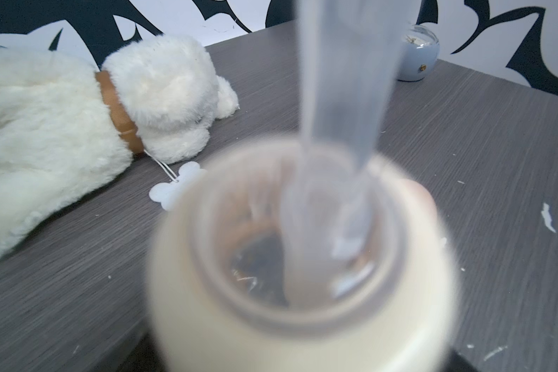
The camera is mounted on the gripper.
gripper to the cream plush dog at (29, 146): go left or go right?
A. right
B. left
B
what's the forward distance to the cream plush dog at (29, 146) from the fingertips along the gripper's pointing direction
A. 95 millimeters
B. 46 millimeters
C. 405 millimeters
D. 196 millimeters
A
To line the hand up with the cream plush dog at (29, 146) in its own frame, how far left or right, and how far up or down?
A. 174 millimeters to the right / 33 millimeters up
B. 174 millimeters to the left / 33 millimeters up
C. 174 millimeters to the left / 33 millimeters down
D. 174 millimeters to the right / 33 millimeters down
B
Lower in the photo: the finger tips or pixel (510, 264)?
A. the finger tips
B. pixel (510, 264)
A
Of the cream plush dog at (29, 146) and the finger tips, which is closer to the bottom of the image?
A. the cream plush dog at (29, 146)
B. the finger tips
B
